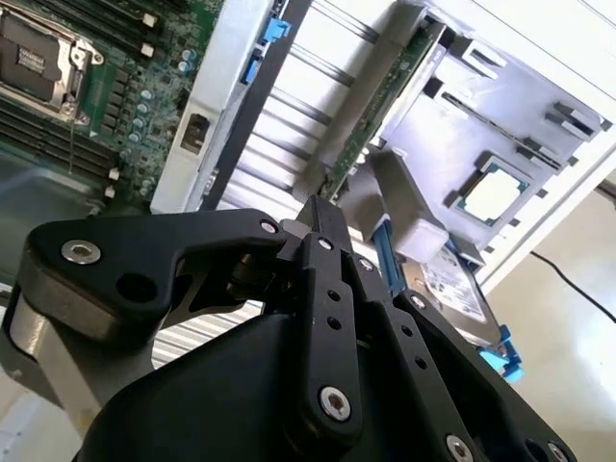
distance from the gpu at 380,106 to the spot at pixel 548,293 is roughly 1.647 metres
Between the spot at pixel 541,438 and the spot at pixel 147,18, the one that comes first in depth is the spot at pixel 541,438.
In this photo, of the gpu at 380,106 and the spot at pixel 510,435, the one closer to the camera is the spot at pixel 510,435.
